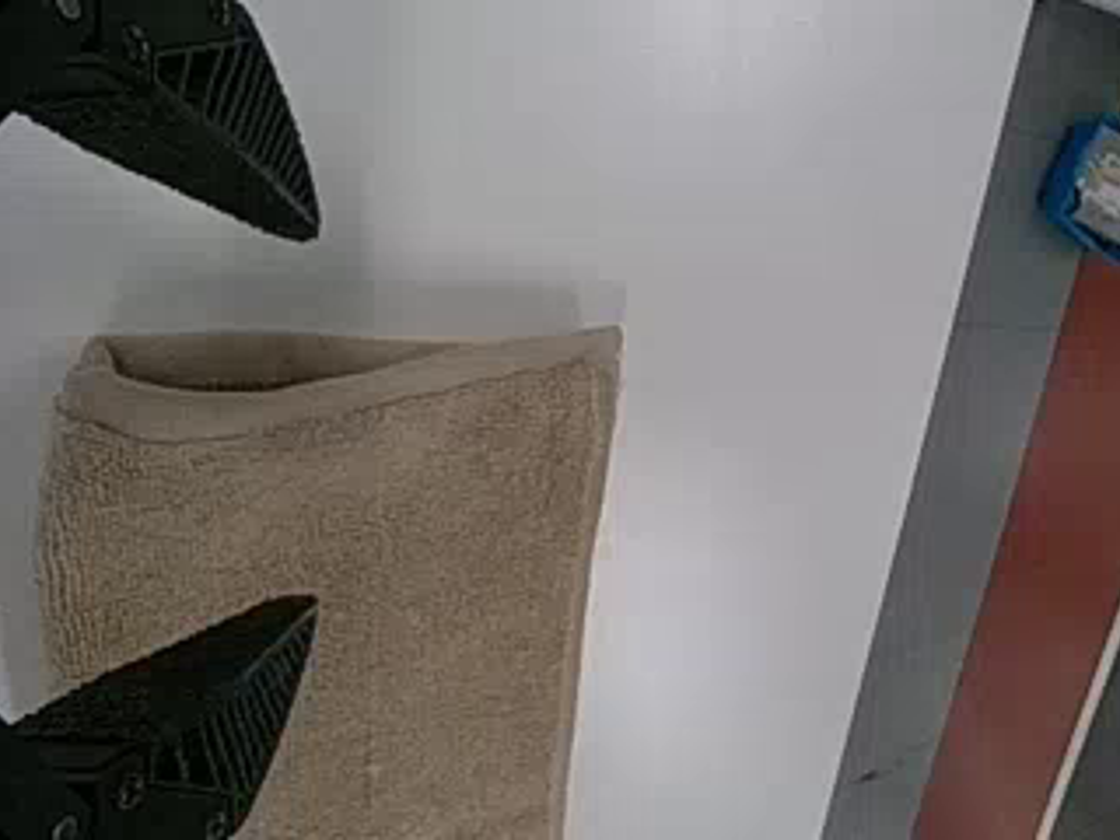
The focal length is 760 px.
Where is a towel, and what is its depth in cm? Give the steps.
Position in the image: (432, 579)
Endpoints: (40, 582), (586, 582)
Span in pixels = 586 - 40 = 546 px
Physical span ≈ 17.0 cm
Distance from the camera = focal length × physical span / span in pixels = 760 × 17.0 / 546 = 23.7 cm
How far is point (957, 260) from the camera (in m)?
0.34
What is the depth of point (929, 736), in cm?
216.0
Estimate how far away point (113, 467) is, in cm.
20.1
